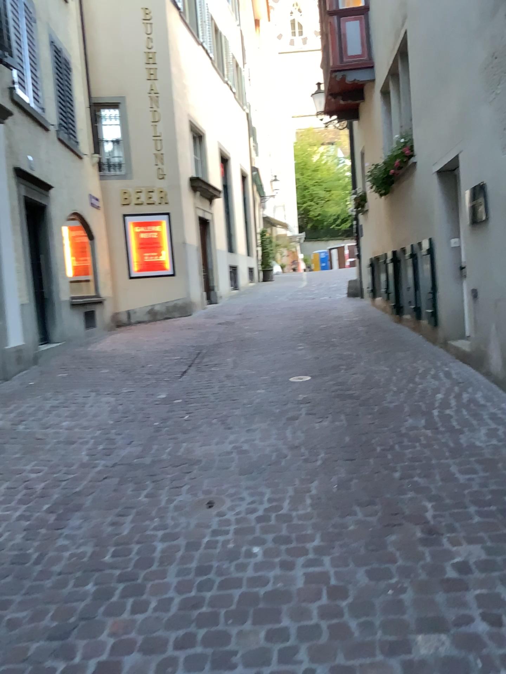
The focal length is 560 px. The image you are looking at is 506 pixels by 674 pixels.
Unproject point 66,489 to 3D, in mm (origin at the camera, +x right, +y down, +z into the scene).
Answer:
(-1090, 939, 3277)

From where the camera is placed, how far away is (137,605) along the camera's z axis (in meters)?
2.13

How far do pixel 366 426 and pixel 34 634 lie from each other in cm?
249

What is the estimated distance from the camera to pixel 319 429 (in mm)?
3967

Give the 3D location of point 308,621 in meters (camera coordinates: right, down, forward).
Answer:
(0.19, 1.01, 1.93)

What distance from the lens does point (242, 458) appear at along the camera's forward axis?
11.7ft

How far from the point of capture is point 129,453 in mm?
3814

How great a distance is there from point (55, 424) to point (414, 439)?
9.08 feet

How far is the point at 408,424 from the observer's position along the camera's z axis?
3.86 metres

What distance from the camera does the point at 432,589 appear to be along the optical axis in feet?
6.68

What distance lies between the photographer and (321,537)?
2477 millimetres

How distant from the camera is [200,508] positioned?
2.90 metres

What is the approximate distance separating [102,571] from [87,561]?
0.45ft

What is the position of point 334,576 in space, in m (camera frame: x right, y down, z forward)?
(0.32, 0.96, 2.17)

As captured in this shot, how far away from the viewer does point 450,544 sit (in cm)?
232

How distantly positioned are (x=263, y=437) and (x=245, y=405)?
2.75 ft

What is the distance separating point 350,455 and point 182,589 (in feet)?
5.01
